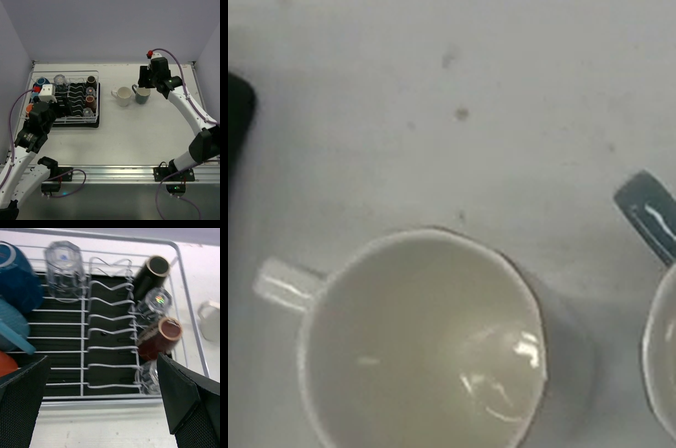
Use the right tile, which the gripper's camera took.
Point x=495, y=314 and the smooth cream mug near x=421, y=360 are 2 inches apart.
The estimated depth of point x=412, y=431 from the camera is 12 inches.
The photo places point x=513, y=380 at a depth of 15 inches.
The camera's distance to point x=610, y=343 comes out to 14 inches.
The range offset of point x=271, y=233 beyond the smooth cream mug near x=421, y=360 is 3 inches.
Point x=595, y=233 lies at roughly 15 inches from the camera.
